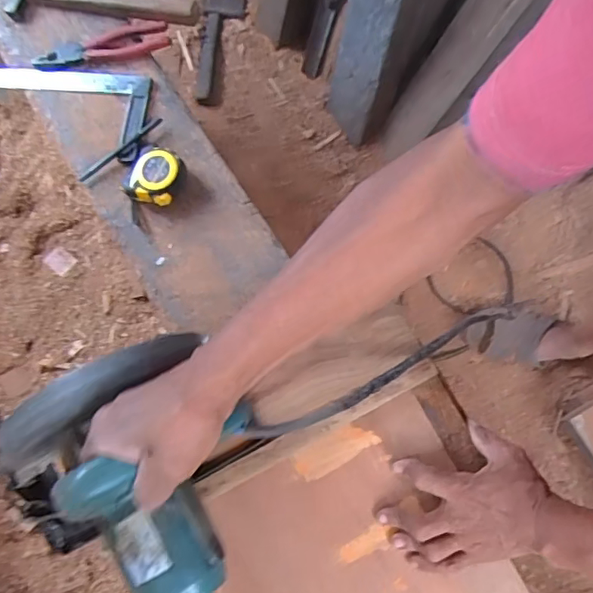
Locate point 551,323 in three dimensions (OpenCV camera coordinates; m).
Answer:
(0.571, 0.064, 1.185)

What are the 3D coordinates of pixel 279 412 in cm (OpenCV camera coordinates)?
(-1.8, 12.2, 54.6)

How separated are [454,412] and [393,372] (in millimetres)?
89

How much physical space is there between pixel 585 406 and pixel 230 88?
1147 mm

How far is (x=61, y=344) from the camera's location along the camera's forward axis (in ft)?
3.119

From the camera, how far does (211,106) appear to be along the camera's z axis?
4.577 feet

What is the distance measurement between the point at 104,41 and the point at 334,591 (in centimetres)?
74.6

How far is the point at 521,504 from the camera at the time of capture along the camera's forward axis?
47.8 cm

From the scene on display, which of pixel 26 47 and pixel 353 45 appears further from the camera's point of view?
pixel 353 45

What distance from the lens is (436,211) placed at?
0.350 m

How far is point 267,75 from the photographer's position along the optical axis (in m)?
1.423

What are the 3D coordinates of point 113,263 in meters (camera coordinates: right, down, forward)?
(-0.345, -0.060, 0.994)

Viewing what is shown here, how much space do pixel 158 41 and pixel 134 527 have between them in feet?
2.091

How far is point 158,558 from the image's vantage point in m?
0.421

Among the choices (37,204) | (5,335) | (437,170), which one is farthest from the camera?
(37,204)

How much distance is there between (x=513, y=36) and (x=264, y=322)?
3.326 ft

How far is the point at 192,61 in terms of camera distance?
1398mm

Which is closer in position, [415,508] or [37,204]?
[415,508]

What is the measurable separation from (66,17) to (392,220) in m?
0.662

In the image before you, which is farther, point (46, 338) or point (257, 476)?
point (46, 338)

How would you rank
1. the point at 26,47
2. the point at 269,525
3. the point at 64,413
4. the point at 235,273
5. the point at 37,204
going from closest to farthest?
the point at 64,413
the point at 269,525
the point at 235,273
the point at 26,47
the point at 37,204

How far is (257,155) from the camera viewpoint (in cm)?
137.2

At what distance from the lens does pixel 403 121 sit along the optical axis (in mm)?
1280
